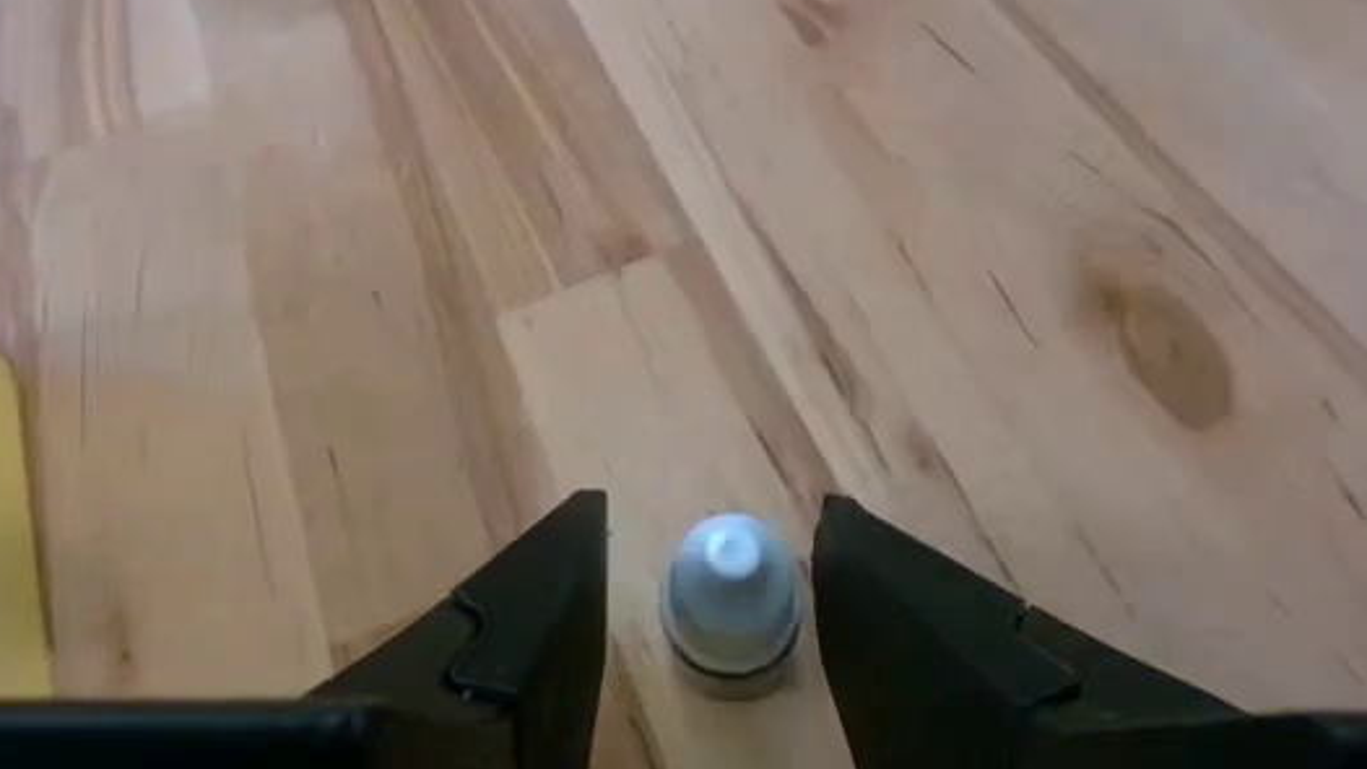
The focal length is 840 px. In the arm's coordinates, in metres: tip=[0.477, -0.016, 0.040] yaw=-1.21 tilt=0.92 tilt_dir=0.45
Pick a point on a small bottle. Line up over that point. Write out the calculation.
Small bottle: at (760, 604)
Spot straight below the gripper: (726, 539)
Gap right in the image: about 0.004 m
Gap up in the image: about -0.009 m
Image right, in the arm's axes = (cos(yaw), sin(yaw)) = (cos(-1.21), sin(-1.21)) = (0.353, -0.936)
Image up, in the arm's axes = (-sin(yaw), cos(yaw)) = (0.936, 0.353)
Move = gap right * image right + gap up * image up = 0.004 * (0.353, -0.936) + (-0.009) * (0.936, 0.353) = (-0.007, -0.007) m
Target = tip + move = (0.477, -0.016) + (-0.007, -0.007) = (0.470, -0.023) m
Distance to move = sqrt((-0.007)^2 + (-0.007)^2) = 0.010 m
Already lined up (within 0.02 m)? 0.010 < 0.02, so yes
